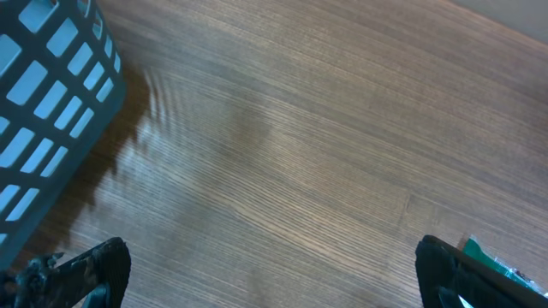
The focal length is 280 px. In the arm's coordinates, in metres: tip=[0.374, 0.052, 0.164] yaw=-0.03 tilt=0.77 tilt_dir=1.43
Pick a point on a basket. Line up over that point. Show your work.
Basket: at (62, 81)
Spot straight below the gripper: (254, 245)
Offset right in the picture ≈ -0.136 m
Offset up in the picture ≈ 0.105 m
Picture right, in the arm's axes = (cos(yaw), sin(yaw)) = (cos(-0.03), sin(-0.03)) = (1.000, -0.030)
Picture up, in the arm's axes = (-sin(yaw), cos(yaw)) = (0.030, 1.000)
Move = offset right × picture right + offset up × picture up = -0.136 × (1.000, -0.030) + 0.105 × (0.030, 1.000) = (-0.133, 0.109) m
Goal = tip + move = (0.374, 0.052) + (-0.133, 0.109) = (0.241, 0.161) m
Distance to move = √((-0.133)² + 0.109²) = 0.172 m
Already lined up (within 0.02 m)? 0.172 ≥ 0.02, so no
